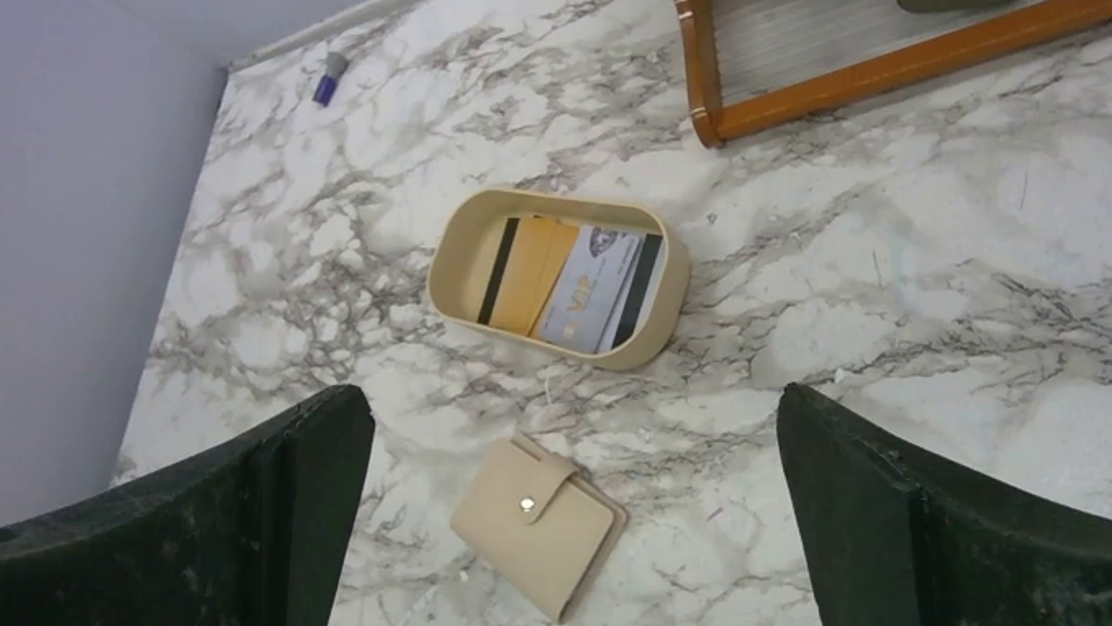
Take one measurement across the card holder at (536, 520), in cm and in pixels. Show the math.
True size ≈ 7.8 cm
Edges: (496, 568), (579, 476)
Size in the image = sqrt((579 - 496)^2 + (568 - 476)^2) = 124 px
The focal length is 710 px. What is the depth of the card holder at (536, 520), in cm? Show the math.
Distance = focal length * true size / size in the image = 710 * 7.8 / 124 = 44.7 cm
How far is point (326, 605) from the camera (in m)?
0.126
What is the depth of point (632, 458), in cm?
44.1
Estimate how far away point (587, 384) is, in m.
0.473
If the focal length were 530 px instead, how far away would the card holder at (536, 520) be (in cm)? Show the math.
Distance = focal length * true size / size in the image = 530 * 7.8 / 124 = 33.3 cm
